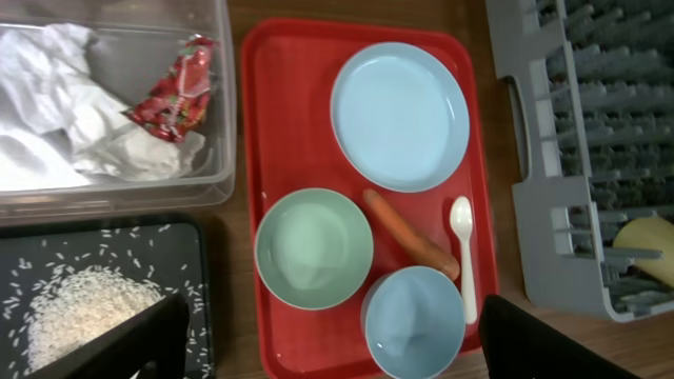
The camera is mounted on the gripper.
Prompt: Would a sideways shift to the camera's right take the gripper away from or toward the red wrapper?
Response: away from

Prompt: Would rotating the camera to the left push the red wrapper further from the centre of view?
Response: no

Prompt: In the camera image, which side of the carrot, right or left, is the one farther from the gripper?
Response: right

